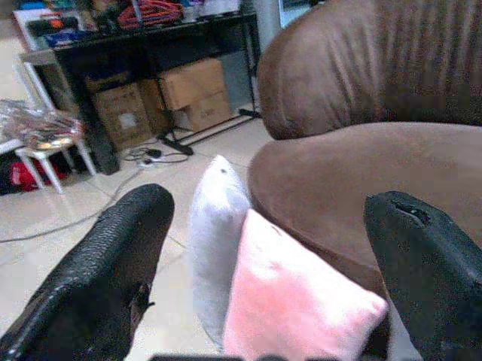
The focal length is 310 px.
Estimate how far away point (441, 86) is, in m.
0.705
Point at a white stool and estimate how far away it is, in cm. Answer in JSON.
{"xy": [25, 153], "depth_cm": 156.6}
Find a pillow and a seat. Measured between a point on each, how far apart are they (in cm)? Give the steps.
Pillow: pixel (220, 207), depth ≈ 57.3 cm
Seat: pixel (370, 83), depth ≈ 77.7 cm
Difference across the image ≈ 47.3 cm
Depth difference = 77.7 − 57.3 = 20.4 cm
Total distance = √(difference across the image² + depth difference²) = √(47.3² + 20.4²) = 51.5 cm
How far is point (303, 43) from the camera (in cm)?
74.3
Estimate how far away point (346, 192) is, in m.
0.507
